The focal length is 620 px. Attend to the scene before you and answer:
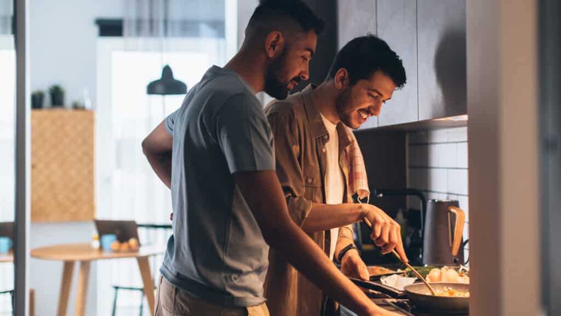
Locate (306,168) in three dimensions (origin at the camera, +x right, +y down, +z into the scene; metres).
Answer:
(0.08, 0.03, 1.95)

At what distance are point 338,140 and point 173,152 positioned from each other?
0.77 m

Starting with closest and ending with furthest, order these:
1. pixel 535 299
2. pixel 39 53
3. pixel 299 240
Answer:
pixel 535 299 → pixel 299 240 → pixel 39 53

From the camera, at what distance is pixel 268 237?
1273 millimetres

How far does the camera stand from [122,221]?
4.51m

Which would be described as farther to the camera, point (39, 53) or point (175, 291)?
point (39, 53)

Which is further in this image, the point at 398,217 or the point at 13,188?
the point at 398,217

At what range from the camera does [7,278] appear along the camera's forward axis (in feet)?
6.57

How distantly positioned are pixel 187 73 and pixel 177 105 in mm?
287

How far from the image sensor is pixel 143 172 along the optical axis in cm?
530

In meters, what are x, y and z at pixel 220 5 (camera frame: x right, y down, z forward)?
(-0.52, -1.33, 5.41)

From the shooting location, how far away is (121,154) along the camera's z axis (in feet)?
17.3

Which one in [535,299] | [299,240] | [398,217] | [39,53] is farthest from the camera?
[39,53]

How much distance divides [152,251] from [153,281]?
1.42ft

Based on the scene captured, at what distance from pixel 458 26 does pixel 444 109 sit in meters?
0.24

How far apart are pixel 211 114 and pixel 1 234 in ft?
3.46

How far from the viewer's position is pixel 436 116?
1811 millimetres

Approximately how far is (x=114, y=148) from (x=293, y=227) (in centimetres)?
430

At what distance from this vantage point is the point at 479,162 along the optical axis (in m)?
1.04

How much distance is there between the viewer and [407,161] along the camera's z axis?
3.14 m

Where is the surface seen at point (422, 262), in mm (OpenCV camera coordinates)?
(561, 414, 2457)

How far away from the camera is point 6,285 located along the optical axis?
2.00 meters
